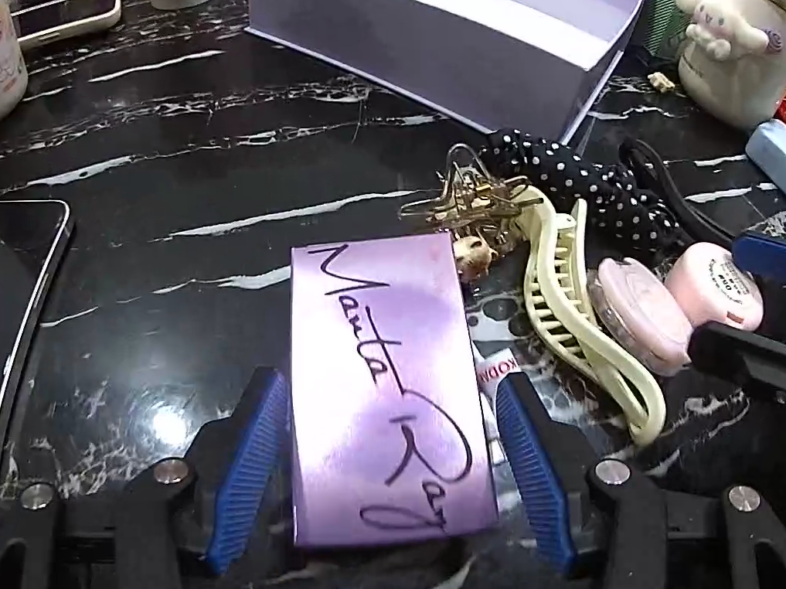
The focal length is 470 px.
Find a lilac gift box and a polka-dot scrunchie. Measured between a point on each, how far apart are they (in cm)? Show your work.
Lilac gift box: pixel (390, 447), depth ≈ 10.9 cm
Polka-dot scrunchie: pixel (627, 212), depth ≈ 19.2 cm
Offset in the image plane ≈ 12.5 cm
Depth offset = 19.2 − 10.9 = 8.3 cm
Straight-line distance = √(offset in the image plane² + depth offset²) = √(12.5² + 8.3²) = 15.0 cm
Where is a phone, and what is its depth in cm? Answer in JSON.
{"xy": [94, 10], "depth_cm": 28.1}
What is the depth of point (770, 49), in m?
0.232
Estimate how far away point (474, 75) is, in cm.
22.6
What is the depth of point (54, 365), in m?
0.136
